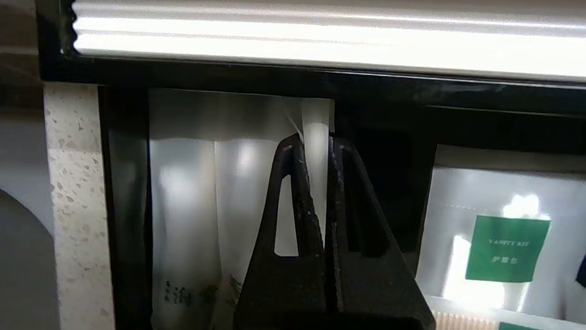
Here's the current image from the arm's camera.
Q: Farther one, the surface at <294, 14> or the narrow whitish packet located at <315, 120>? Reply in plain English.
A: Of the surface at <294, 14> and the narrow whitish packet located at <315, 120>, the one with the larger depth is the narrow whitish packet located at <315, 120>.
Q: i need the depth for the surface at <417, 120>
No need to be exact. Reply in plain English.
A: The range from the camera to the surface at <417, 120> is 5 inches.
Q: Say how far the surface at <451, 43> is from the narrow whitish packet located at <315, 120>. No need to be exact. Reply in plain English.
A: In the real scene, the surface at <451, 43> and the narrow whitish packet located at <315, 120> are separated by 2 inches, point to point.
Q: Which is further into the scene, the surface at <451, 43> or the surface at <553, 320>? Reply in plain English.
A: Comparing how far the surface at <451, 43> and the surface at <553, 320> are from the camera, the farther is the surface at <553, 320>.
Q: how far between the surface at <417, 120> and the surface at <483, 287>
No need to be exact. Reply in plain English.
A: The Euclidean distance from the surface at <417, 120> to the surface at <483, 287> measures 3 inches.
